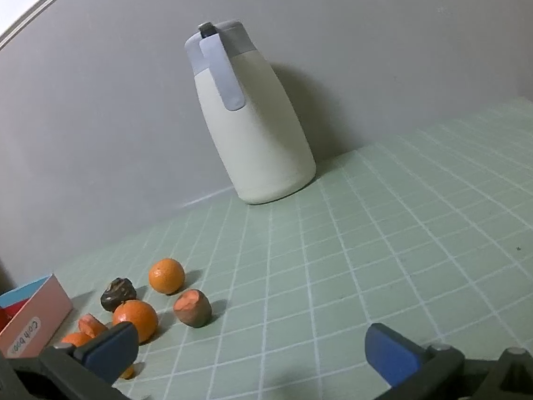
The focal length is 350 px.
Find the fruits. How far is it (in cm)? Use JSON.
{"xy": [192, 307], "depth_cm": 27.4}
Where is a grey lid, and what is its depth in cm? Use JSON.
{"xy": [240, 39], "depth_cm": 41.7}
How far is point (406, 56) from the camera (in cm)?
48.9
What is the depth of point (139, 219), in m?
0.672
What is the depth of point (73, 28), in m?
0.519
